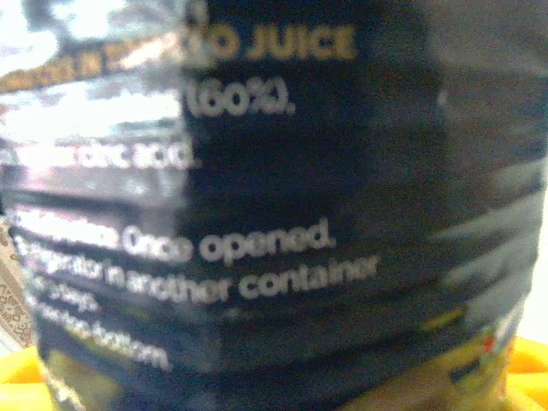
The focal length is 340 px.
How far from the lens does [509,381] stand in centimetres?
5.9
